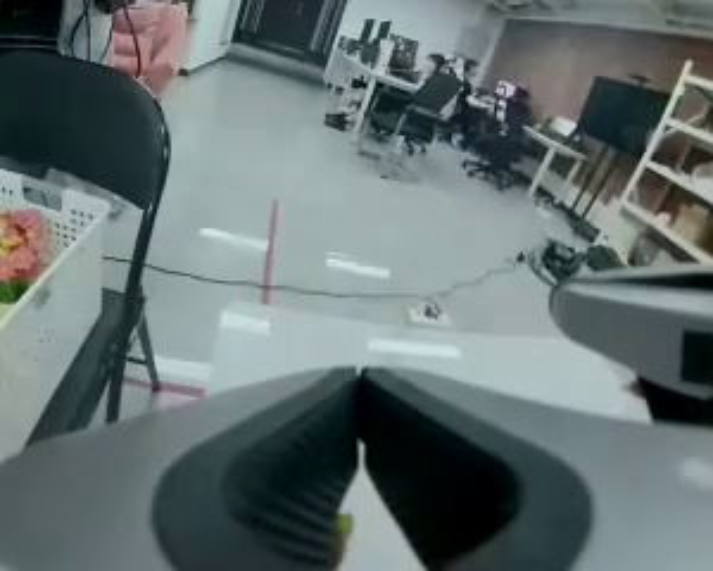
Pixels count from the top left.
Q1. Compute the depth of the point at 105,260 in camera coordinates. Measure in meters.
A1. Looks like 1.162 meters.

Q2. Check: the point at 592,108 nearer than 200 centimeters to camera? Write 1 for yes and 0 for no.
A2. 0

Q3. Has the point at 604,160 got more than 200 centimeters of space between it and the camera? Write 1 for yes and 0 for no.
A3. 1

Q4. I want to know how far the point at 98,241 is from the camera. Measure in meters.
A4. About 0.442 meters from the camera.

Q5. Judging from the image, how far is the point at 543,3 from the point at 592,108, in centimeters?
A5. Straight line: 241.7 centimeters.

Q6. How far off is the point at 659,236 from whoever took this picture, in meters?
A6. I'd estimate 2.733 meters.

